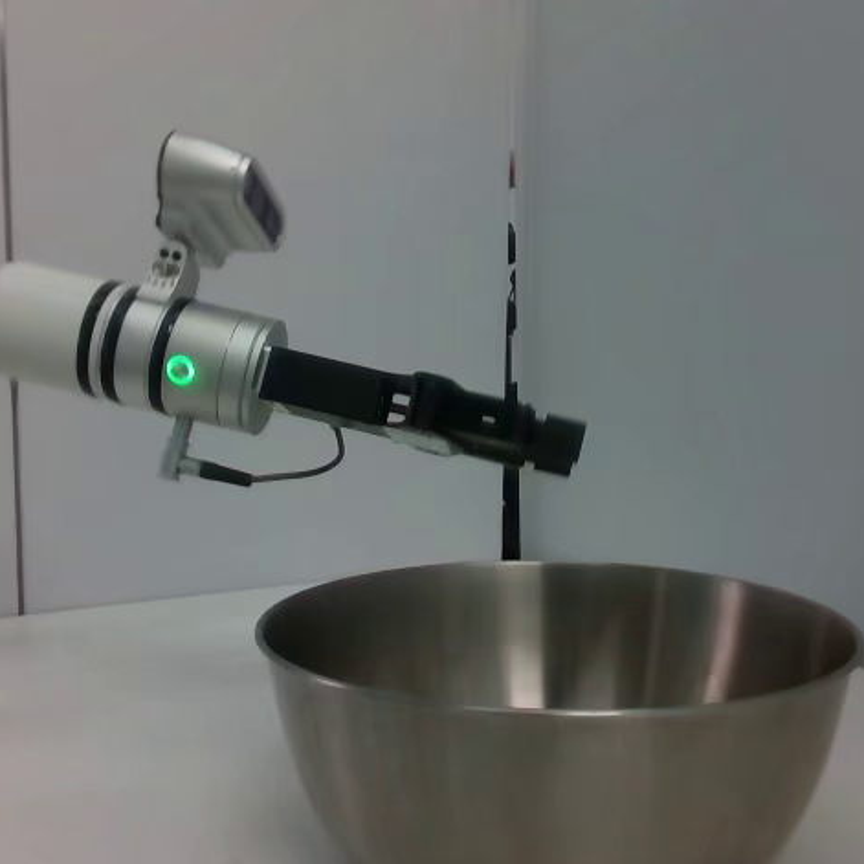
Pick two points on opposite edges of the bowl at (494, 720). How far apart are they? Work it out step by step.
True size ≈ 17.7 cm
Edge pixels: (283, 721), (835, 721)
Size in the image = 835 − 283 = 552 px
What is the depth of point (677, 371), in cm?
82.7
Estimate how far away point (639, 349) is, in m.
0.865
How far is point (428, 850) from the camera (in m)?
0.342
